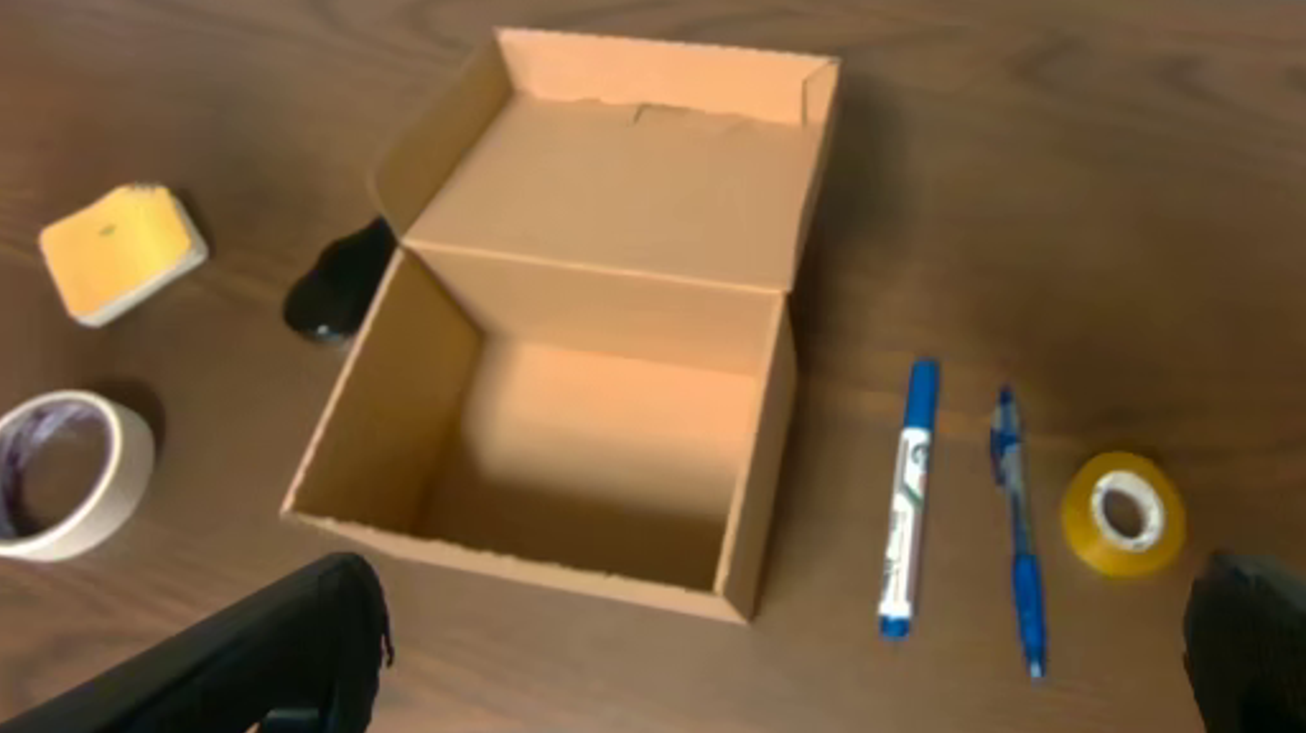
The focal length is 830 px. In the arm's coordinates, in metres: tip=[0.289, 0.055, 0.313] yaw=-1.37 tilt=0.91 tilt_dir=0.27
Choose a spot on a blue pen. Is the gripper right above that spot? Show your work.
Blue pen: pixel (1017, 530)
Where the gripper would land: (845, 715)
Error right in the picture: about 0.087 m
Error up in the picture: about 0.082 m
Picture right, in the arm's axes = (cos(yaw), sin(yaw)) = (cos(-1.37), sin(-1.37)) = (0.199, -0.980)
Picture up, in the arm's axes = (-sin(yaw), cos(yaw)) = (0.980, 0.199)
Move = error right * picture right + error up * picture up = 0.087 * (0.199, -0.980) + 0.082 * (0.980, 0.199) = (0.098, -0.069) m
Target = tip + move = (0.289, 0.055) + (0.098, -0.069) = (0.387, -0.014) m
Length of the move = sqrt(0.098^2 + (-0.069)^2) = 0.120 m
Lined up (within 0.02 m)? 0.120 >= 0.02, so no
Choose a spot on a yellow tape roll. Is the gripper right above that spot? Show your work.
Yellow tape roll: pixel (1123, 510)
Where the gripper would land: (845, 715)
Error right in the picture: about 0.139 m
Error up in the picture: about 0.091 m
Picture right, in the arm's axes = (cos(yaw), sin(yaw)) = (cos(-1.37), sin(-1.37)) = (0.199, -0.980)
Picture up, in the arm's axes = (-sin(yaw), cos(yaw)) = (0.980, 0.199)
Move = error right * picture right + error up * picture up = 0.139 * (0.199, -0.980) + 0.091 * (0.980, 0.199) = (0.117, -0.118) m
Target = tip + move = (0.289, 0.055) + (0.117, -0.118) = (0.406, -0.063) m
Length of the move = sqrt(0.117^2 + (-0.118)^2) = 0.166 m
Lined up (within 0.02 m)? 0.166 >= 0.02, so no
